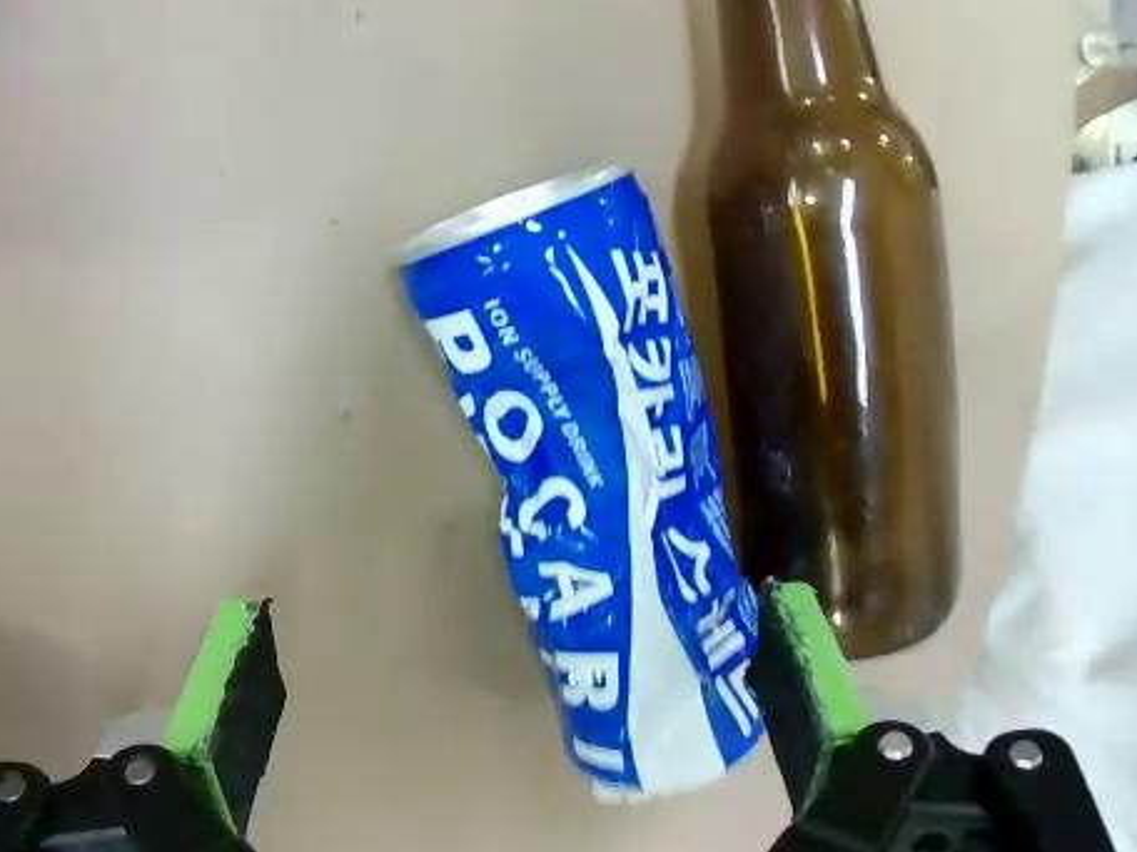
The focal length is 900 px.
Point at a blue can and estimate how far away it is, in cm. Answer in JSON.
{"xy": [544, 300], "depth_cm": 15.7}
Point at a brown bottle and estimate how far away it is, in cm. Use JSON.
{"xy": [824, 180], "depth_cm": 17.1}
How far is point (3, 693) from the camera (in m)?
0.187
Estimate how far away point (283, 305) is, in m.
0.193
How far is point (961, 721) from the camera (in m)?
0.256
